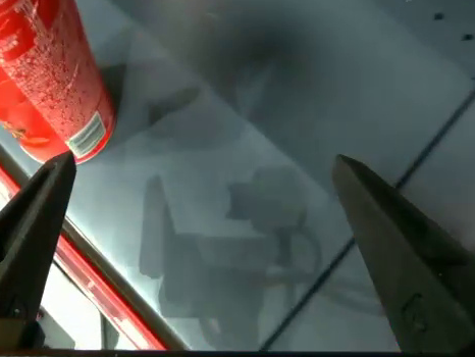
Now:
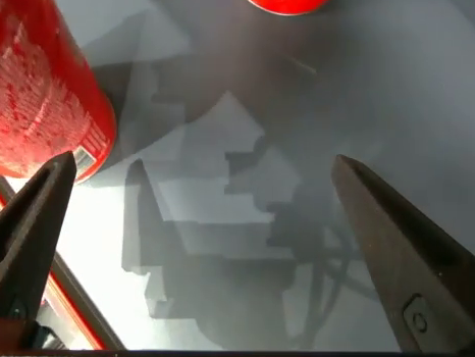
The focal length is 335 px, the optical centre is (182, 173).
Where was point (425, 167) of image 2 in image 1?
[341, 94]
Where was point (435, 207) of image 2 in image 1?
[353, 124]
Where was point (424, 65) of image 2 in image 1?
[331, 19]
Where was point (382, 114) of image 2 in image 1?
[302, 58]
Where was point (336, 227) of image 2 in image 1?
[274, 146]
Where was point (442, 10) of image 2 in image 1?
out of view
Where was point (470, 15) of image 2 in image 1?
out of view
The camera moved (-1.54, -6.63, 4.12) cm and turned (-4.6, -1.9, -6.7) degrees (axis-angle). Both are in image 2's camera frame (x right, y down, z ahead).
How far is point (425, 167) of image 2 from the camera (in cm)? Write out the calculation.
Same point in image 1: (341, 94)
Lens distortion: small
With the camera's turn undone = (341, 94) rotated by (4.6, 1.9, 6.7) degrees = (368, 84)
Disparity in y = 84 - 167 = -83 px
Pixels from centre = 84 - 173 = -89 px
Depth = (focal length * move down - pixels from centre * move ahead) / disparity = (335 * (-6.63) - (-89) * 4.12) / (-83) = (-2221.05 - (-366.68)) / (-83) = -1854.37 / (-83) = 22.3 cm
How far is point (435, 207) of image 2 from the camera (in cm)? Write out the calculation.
Same point in image 1: (353, 124)
Lens distortion: small
With the camera's turn undone = (353, 124) rotated by (4.6, 1.9, 6.7) degrees = (376, 117)
Disparity in y = 117 - 207 = -90 px
Pixels from centre = 117 - 173 = -56 px
Depth = (focal length * move down - pixels from centre * move ahead) / disparity = (335 * (-6.63) - (-56) * 4.12) / (-90) = (-2221.05 - (-230.72)) / (-90) = -1990.33 / (-90) = 22.1 cm
